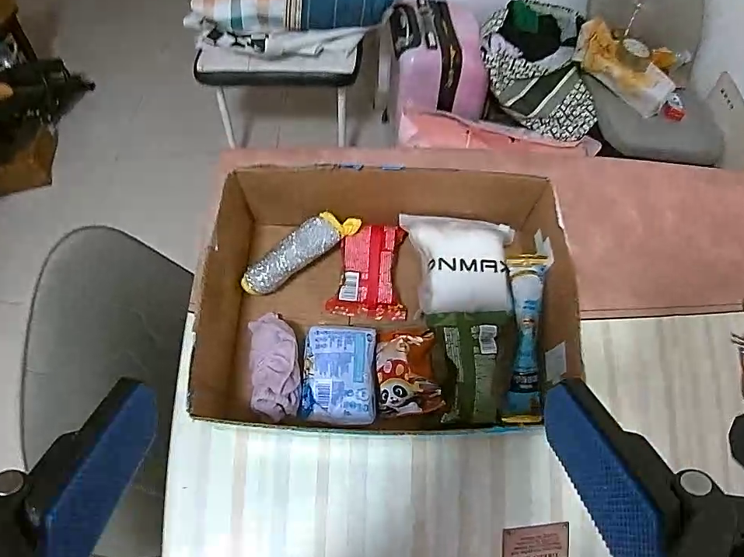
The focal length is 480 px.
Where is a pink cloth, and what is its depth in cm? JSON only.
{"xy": [272, 349], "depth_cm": 44.5}
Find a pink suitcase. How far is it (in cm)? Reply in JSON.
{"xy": [436, 37], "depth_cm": 108.0}
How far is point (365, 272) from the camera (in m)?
0.498
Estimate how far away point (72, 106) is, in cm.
172.5
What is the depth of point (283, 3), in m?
1.057
